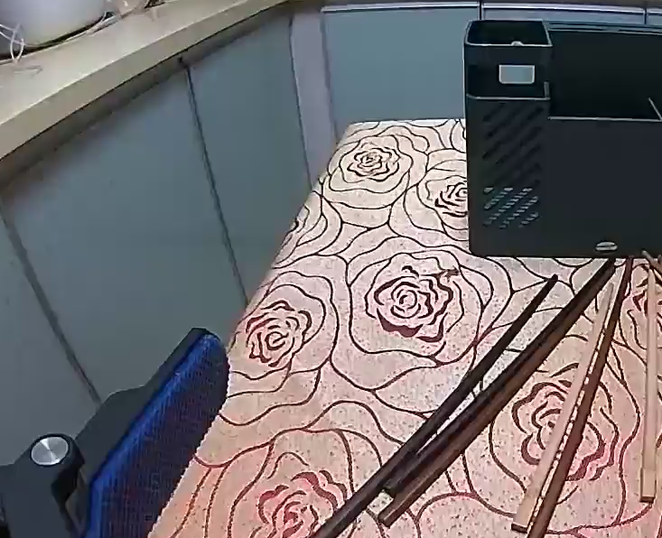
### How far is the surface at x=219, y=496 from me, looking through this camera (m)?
roughly 0.273 m

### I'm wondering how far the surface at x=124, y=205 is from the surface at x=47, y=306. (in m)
roughly 0.198 m

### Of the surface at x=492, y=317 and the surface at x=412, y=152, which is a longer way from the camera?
the surface at x=412, y=152

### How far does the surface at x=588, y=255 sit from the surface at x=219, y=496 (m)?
roughly 0.303 m

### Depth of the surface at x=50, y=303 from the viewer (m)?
roughly 0.636 m

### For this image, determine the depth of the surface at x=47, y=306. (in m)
roughly 0.633 m

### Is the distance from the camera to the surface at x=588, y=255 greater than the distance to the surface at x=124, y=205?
nope

